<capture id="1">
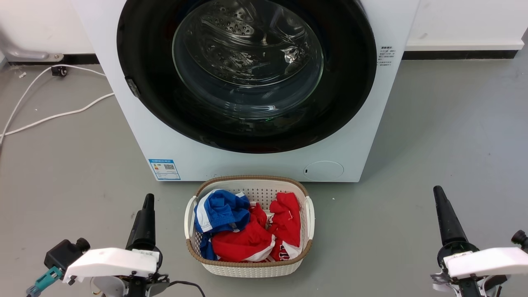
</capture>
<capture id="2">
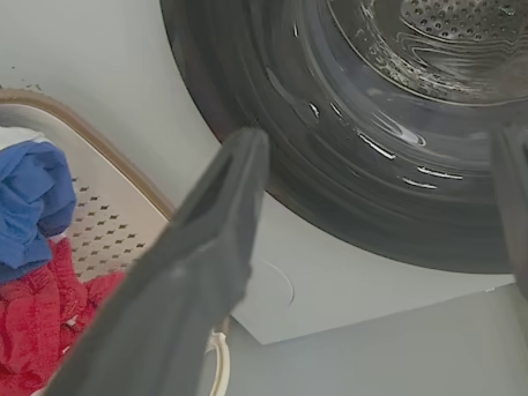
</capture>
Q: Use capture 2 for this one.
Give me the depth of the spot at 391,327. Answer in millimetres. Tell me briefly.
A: The depth of the spot at 391,327 is 1113 millimeters.
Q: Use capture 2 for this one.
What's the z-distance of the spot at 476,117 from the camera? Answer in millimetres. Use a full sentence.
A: Measured from the camera, the spot at 476,117 is 514 millimeters away.
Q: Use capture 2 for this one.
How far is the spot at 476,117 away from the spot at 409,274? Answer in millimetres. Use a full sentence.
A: The straight-line distance between the spot at 476,117 and the spot at 409,274 is 202 millimeters.
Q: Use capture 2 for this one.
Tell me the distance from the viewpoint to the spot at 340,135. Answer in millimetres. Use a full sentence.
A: The distance from the camera to the spot at 340,135 comes out to 499 millimeters.
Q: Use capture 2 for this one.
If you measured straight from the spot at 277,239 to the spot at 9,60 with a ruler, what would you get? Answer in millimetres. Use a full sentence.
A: As the crow flies, the spot at 277,239 to the spot at 9,60 is 319 millimeters.
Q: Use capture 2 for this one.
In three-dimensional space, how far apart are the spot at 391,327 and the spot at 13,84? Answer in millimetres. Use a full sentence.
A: From the spot at 391,327 to the spot at 13,84 it is 781 millimeters.
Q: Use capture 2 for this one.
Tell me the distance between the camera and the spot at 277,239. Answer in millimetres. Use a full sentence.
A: The z-distance from the camera to the spot at 277,239 is 654 millimeters.
